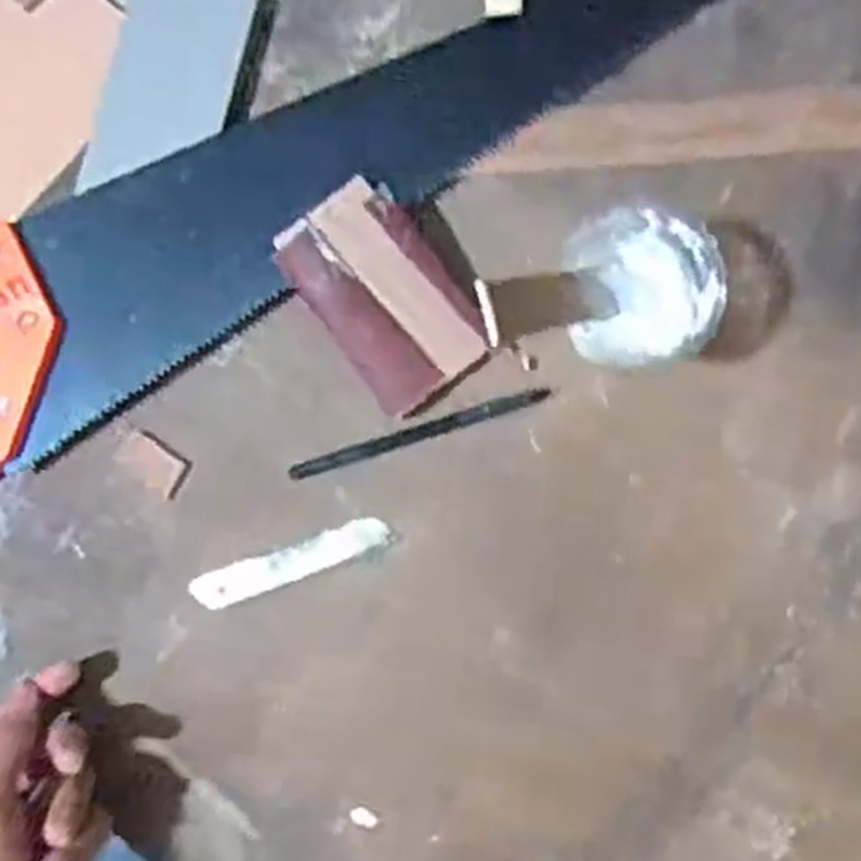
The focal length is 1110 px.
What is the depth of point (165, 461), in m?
0.550
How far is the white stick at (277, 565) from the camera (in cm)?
55.7
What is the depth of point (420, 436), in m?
0.555
